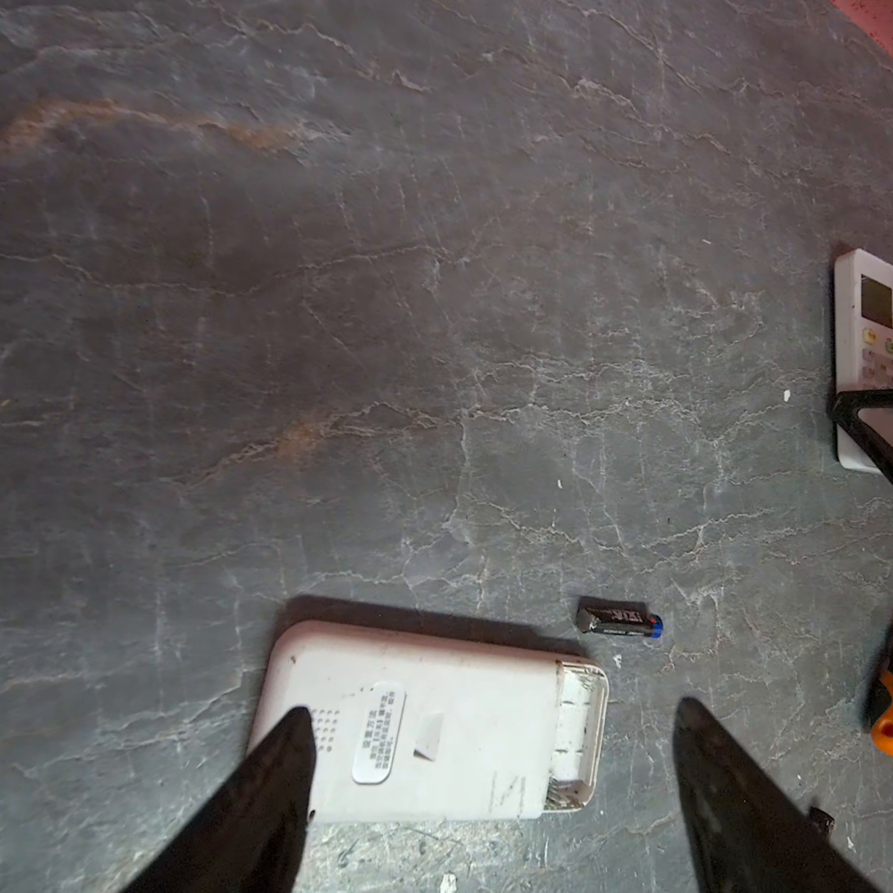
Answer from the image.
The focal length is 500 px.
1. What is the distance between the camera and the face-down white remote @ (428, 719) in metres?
~0.170 m
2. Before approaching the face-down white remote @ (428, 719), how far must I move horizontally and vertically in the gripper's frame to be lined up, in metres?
left by 0.021 m, down by 0.067 m
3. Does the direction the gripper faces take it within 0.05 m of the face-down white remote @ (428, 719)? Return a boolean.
false
